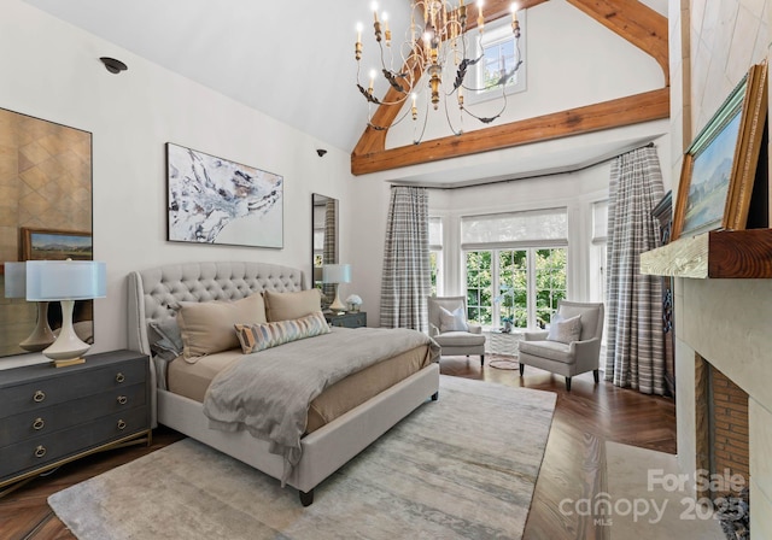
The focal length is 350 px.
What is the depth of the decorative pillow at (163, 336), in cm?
285.2
